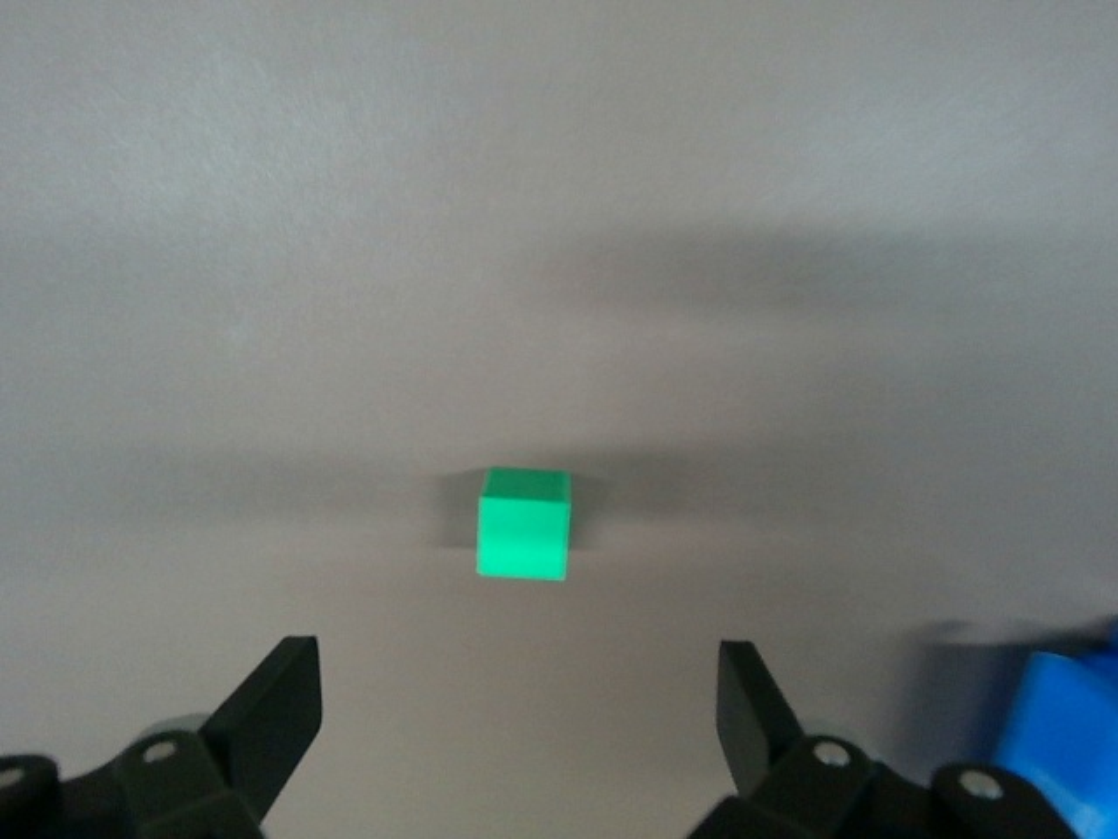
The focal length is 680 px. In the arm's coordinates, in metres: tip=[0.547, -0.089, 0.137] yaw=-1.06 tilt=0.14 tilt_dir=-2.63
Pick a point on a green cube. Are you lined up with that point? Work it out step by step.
Green cube: at (526, 502)
Going straight down, the gripper lands at: (536, 534)
Gap right in the image ≈ -0.003 m
Gap up in the image ≈ 0.012 m
Image right, in the arm's axes = (cos(yaw), sin(yaw)) = (cos(-1.06), sin(-1.06)) = (0.489, -0.872)
Image up, in the arm's axes = (-sin(yaw), cos(yaw)) = (0.872, 0.489)
Move = gap right × image right + gap up × image up = -0.003 × (0.489, -0.872) + 0.012 × (0.872, 0.489) = (0.009, 0.008) m
Target = tip + move = (0.547, -0.089) + (0.009, 0.008) = (0.556, -0.081) m
Length of the move = √(0.009² + 0.008²) = 0.012 m
Lined up (within 0.02 m)? 0.012 < 0.02, so yes
